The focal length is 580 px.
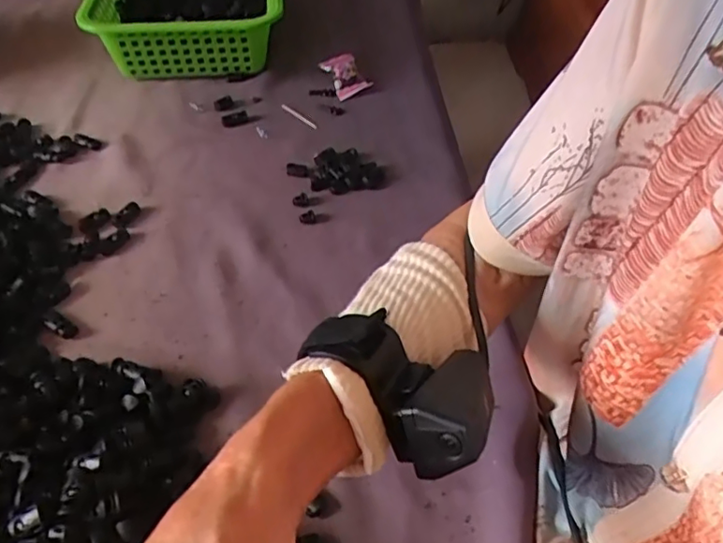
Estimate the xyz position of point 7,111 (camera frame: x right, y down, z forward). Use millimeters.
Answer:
(-385, -174, 633)

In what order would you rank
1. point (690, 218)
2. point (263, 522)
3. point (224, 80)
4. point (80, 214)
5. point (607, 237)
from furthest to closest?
point (224, 80) > point (80, 214) > point (607, 237) > point (690, 218) > point (263, 522)

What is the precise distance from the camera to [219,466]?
0.694 ft

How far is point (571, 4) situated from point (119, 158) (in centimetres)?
144.3

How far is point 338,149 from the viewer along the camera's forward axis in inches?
23.62

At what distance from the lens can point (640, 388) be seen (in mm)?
267

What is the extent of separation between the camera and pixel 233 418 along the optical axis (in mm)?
390

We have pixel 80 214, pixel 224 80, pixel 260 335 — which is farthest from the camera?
pixel 224 80

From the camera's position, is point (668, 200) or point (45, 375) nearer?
point (668, 200)

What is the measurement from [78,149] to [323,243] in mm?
283

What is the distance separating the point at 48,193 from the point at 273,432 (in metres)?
0.434

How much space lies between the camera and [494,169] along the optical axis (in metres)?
0.327

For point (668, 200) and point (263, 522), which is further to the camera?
point (668, 200)

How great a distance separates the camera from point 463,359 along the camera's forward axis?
0.291 meters

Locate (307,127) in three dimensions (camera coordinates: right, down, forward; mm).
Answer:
(-59, -157, 635)

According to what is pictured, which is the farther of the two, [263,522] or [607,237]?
[607,237]

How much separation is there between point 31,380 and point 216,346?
12.1cm

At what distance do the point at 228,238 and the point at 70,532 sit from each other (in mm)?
270

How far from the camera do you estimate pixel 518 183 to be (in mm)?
299

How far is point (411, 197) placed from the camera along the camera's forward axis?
1.809ft

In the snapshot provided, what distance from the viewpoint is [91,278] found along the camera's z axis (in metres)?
0.474

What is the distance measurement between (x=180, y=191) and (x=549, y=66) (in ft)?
4.738

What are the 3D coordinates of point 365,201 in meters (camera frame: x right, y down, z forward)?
(0.004, -0.066, 0.552)
